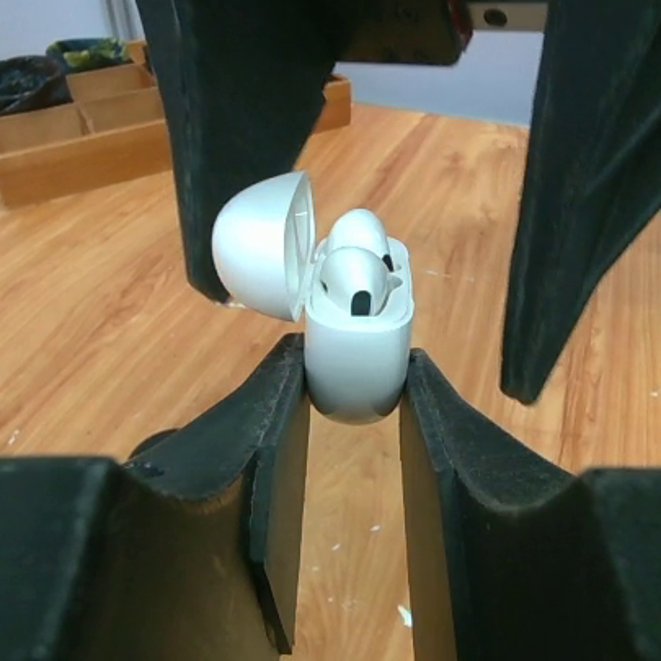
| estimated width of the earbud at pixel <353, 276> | 0.012 metres |
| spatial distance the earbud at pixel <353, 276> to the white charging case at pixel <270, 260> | 0.016 metres |
